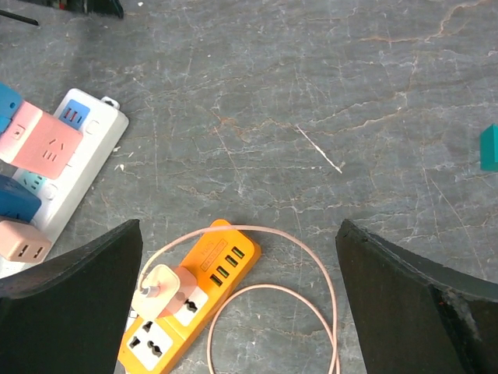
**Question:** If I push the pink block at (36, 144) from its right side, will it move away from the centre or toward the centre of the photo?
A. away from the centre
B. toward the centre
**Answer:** A

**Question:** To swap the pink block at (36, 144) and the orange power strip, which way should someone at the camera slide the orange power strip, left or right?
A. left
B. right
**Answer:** A

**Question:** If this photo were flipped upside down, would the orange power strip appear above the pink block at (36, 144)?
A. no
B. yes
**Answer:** B

